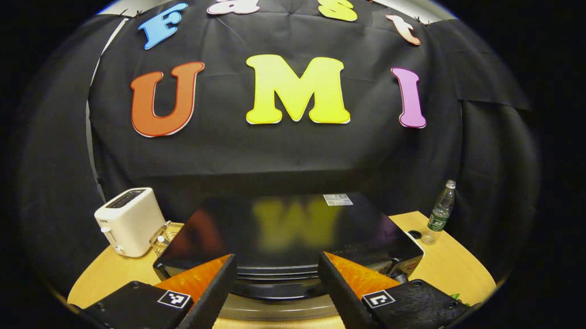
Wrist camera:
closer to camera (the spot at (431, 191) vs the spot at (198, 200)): The spot at (198, 200)
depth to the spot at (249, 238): 194 mm
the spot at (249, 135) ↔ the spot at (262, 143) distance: 47 mm
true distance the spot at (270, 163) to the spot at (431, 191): 724 mm
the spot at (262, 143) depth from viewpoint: 502 mm
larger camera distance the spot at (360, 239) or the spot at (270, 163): The spot at (270, 163)
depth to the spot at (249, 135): 495 mm
